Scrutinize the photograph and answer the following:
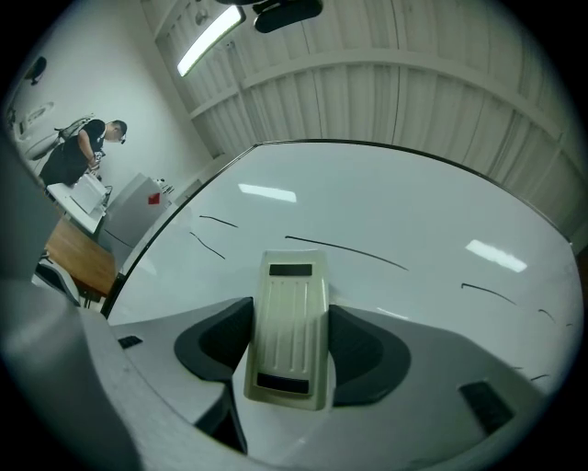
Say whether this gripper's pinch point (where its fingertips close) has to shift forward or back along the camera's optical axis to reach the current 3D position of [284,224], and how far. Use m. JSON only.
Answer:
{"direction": "forward", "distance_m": 0.055}

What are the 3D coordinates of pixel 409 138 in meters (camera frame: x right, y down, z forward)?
(0.812, -0.677, 0.693)

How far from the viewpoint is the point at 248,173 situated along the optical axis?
272 millimetres

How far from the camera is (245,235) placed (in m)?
0.17

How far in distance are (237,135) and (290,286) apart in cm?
199.2

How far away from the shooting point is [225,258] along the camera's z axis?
0.513 ft

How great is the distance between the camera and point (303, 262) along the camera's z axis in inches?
3.93

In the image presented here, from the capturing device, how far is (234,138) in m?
1.50

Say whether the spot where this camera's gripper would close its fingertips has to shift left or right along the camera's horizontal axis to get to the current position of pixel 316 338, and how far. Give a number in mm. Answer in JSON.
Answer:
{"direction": "right", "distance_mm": 21}

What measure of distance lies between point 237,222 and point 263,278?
11.8 centimetres

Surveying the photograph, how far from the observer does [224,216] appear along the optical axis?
0.665 feet

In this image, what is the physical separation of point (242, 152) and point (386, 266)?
2065 millimetres

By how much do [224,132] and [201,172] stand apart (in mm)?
670

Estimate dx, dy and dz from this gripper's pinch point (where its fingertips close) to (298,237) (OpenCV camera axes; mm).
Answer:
(11, -49, 39)

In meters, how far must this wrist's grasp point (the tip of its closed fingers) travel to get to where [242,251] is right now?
0.08

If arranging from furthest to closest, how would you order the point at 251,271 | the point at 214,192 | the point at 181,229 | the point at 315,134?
1. the point at 315,134
2. the point at 214,192
3. the point at 181,229
4. the point at 251,271

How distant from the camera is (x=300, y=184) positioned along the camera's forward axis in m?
0.17

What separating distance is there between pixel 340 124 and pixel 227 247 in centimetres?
123.2

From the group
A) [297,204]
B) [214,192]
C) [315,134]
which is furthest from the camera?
[315,134]

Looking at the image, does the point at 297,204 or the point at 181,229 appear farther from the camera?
the point at 181,229

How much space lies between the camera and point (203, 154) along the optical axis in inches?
65.54

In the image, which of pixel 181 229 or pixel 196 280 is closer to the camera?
pixel 196 280

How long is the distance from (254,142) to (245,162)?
1.47 meters

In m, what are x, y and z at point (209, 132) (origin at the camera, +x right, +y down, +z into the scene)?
(-1.249, -1.498, 1.592)

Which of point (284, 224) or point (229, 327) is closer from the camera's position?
point (229, 327)

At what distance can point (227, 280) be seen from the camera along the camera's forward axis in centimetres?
14.0

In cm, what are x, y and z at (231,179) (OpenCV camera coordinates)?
(-13.5, -11.7, 27.3)
